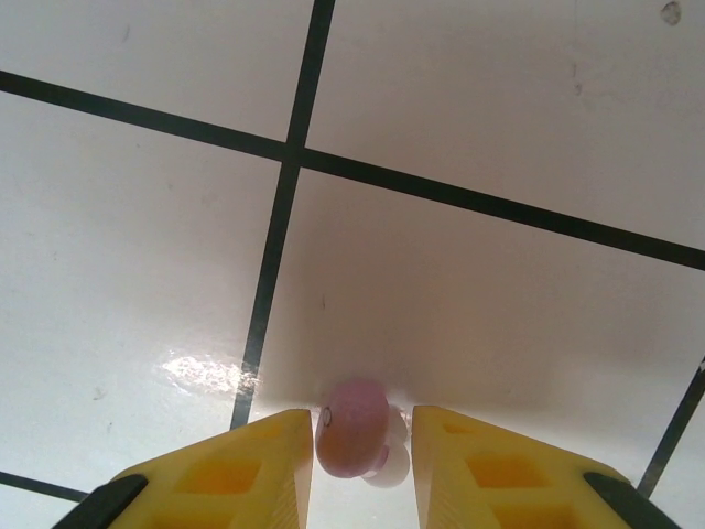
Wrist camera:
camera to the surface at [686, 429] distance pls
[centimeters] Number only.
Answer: 10.0
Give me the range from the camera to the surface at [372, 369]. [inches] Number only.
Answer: 4.0
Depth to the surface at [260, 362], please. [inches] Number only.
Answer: 4.0
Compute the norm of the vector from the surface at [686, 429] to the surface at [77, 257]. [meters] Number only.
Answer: 0.146
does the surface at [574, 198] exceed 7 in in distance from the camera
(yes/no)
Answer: no
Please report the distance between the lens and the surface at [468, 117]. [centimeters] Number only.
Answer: 8.5
